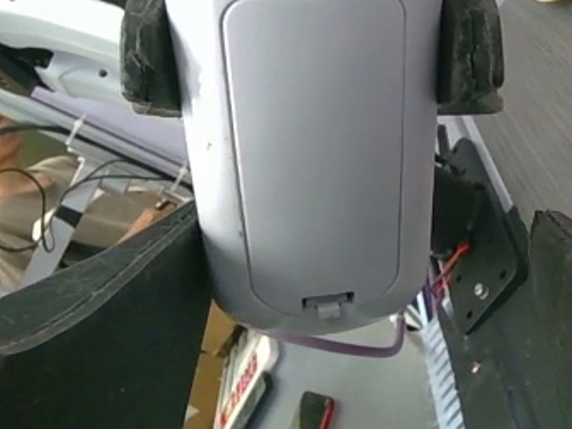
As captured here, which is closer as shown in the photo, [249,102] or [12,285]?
[249,102]

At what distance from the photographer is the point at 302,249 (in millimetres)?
120

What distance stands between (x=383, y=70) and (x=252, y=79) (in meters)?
0.020

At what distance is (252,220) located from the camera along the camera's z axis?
117 mm

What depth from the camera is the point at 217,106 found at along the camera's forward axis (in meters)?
0.107

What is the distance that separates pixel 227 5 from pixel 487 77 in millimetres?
42

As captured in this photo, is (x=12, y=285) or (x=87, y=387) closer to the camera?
(x=87, y=387)

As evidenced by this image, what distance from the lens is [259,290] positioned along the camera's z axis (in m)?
0.126

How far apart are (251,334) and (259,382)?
0.167 m

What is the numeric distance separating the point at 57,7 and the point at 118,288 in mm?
313

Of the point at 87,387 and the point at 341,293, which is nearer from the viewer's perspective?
the point at 87,387

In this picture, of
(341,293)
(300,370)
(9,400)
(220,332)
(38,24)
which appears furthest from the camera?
(220,332)

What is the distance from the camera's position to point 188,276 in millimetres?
130

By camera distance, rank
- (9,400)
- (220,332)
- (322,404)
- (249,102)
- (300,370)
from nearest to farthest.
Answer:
(9,400) < (249,102) < (322,404) < (300,370) < (220,332)

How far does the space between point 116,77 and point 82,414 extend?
389mm

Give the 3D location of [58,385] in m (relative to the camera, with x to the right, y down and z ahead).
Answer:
(-0.025, 0.019, 0.083)

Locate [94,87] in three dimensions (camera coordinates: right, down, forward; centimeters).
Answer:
(-12.7, -8.6, 46.3)

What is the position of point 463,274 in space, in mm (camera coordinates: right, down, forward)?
(132, 45, 490)

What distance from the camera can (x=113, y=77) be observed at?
452 mm

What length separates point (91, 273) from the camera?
0.345 feet

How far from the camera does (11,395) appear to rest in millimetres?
73

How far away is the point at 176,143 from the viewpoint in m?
0.826

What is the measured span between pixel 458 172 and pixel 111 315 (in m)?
0.501
